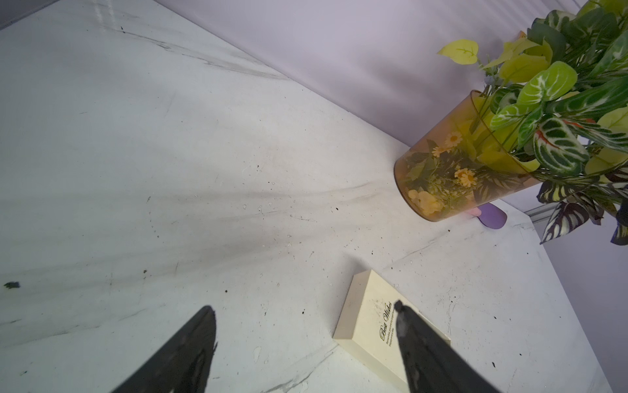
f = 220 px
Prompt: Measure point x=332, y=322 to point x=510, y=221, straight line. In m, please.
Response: About 0.630 metres, straight-line.

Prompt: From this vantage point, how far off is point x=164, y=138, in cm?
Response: About 26.3 centimetres from the camera.

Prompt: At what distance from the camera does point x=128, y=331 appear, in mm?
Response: It's roughly 177 millimetres from the lens.

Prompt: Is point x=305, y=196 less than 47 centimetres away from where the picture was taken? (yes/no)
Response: Yes.

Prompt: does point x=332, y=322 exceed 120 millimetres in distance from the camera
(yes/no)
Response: Yes.

